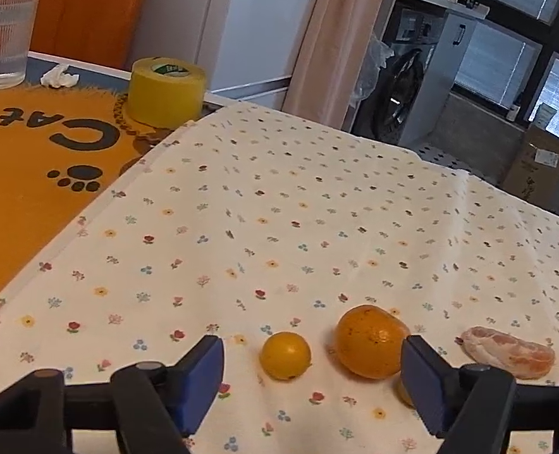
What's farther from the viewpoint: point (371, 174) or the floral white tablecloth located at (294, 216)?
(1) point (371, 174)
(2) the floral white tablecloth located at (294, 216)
1
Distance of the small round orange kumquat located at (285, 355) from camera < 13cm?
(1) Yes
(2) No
2
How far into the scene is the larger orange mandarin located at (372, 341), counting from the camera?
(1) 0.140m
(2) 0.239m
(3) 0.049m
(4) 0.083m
2
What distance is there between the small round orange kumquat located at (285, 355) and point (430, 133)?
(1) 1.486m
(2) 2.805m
2
